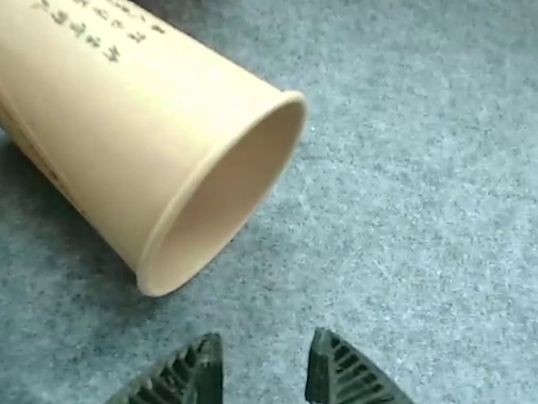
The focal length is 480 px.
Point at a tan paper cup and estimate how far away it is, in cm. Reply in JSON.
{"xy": [162, 139], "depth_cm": 11.2}
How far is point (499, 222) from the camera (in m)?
0.23
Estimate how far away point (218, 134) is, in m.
0.11
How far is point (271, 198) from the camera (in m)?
0.20
